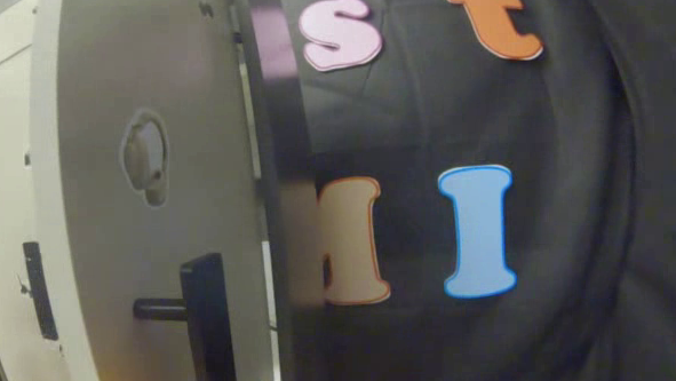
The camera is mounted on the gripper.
distance from camera to the point at x=374, y=31:
74 cm
the point at x=86, y=208 distance from viewpoint:
10 cm
more distant: the point at x=319, y=136 or the point at x=273, y=85:
the point at x=319, y=136
